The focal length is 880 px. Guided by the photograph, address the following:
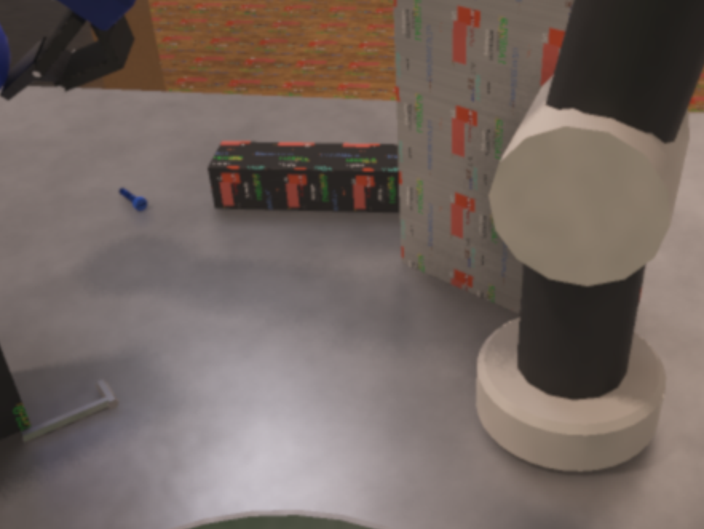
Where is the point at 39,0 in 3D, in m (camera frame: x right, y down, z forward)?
(-0.570, -0.481, 1.682)

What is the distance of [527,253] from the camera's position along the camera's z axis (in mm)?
405

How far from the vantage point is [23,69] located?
1.732ft

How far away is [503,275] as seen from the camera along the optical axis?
571mm

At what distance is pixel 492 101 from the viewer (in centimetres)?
51.3

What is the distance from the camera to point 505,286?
57.5 cm

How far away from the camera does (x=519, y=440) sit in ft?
1.521

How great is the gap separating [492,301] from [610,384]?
0.142 metres

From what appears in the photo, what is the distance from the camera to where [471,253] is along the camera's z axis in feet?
1.910

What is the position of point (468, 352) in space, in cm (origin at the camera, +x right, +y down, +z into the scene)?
(7.3, 5.5, 55.1)

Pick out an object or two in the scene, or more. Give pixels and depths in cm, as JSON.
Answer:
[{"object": "hex key", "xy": [75, 414], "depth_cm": 51.9}, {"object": "box", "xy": [305, 176], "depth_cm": 68.5}]

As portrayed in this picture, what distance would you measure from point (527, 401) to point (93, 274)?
340 millimetres

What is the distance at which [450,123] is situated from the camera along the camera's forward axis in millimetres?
543
